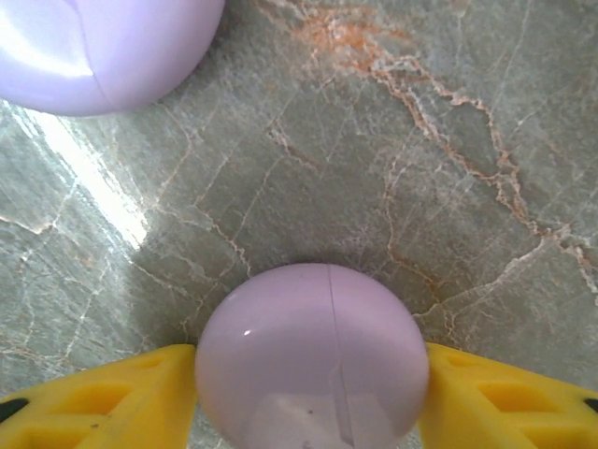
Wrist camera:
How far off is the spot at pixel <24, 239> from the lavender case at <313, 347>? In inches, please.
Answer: The distance is about 2.7 in.
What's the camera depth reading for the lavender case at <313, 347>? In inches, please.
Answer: 2.7 in, roughly.
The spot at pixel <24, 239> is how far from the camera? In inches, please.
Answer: Around 3.2 in.
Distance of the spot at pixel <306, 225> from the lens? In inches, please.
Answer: 3.1 in, roughly.
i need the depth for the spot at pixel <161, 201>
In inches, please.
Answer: The camera is 3.1 in from the spot at pixel <161, 201>.
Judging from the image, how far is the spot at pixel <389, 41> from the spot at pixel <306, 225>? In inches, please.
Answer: Just about 1.6 in.
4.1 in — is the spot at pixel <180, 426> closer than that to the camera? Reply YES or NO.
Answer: YES.
